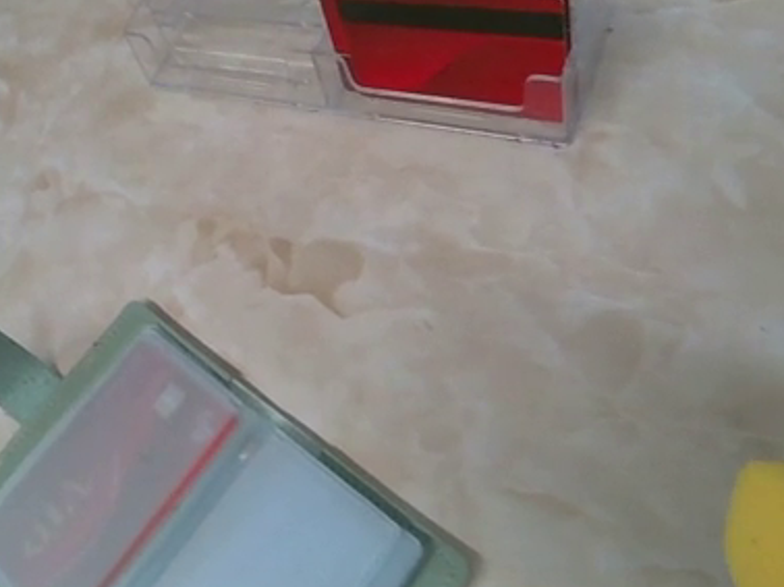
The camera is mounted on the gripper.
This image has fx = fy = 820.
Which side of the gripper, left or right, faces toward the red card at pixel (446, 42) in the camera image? Right.
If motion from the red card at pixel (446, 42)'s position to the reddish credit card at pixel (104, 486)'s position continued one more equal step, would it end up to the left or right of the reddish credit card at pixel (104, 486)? Left.
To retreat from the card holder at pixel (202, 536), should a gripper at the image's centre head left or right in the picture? Right.
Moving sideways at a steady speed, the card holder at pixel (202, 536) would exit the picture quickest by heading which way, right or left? Left.
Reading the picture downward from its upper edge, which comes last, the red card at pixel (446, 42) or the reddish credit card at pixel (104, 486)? The reddish credit card.
